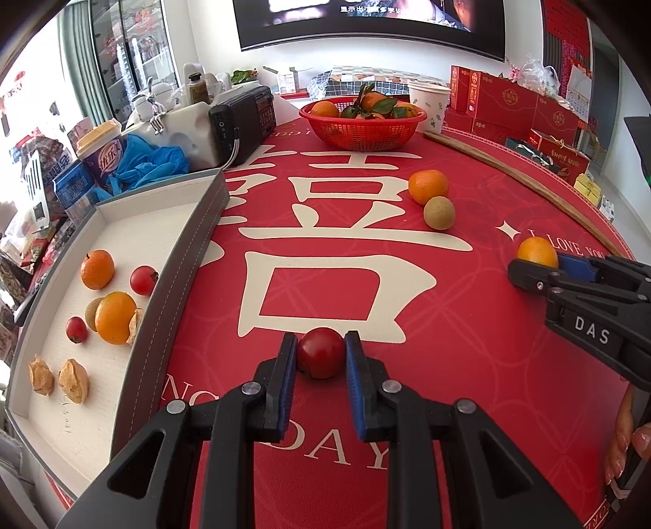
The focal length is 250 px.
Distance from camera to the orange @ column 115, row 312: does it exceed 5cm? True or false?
true
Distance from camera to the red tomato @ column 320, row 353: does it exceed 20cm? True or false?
false
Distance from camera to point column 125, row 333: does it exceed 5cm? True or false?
true
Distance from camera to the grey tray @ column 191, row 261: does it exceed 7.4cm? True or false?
true
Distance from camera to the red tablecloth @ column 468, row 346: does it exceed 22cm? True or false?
false
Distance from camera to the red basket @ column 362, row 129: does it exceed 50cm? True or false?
false
